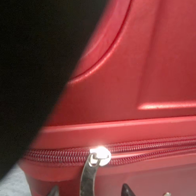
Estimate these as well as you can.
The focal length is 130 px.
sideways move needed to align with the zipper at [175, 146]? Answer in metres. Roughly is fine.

right 0.07

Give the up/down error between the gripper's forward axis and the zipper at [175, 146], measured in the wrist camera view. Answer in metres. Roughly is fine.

up 0.02

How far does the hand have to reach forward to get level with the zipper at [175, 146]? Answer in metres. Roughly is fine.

0.02

